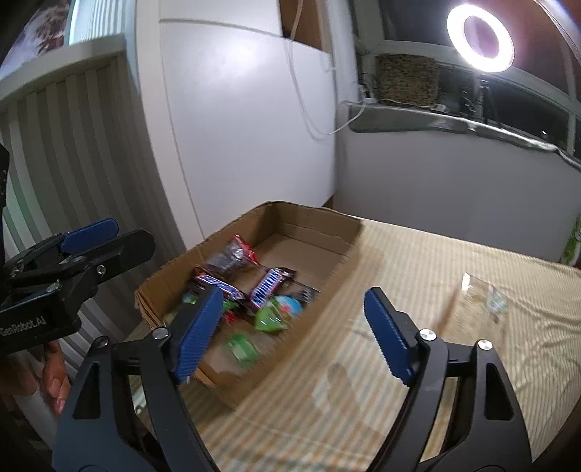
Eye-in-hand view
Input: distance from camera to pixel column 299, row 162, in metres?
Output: Depth: 0.558 m.
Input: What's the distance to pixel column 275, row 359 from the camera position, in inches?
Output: About 6.5 in.
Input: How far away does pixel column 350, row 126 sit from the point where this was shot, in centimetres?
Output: I'd estimate 69.2 cm.
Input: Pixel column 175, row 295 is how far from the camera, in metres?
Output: Somewhere near 0.246 m.
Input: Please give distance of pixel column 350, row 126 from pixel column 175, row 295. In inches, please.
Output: Just about 28.2 in.
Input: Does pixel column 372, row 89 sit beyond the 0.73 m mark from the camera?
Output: Yes.
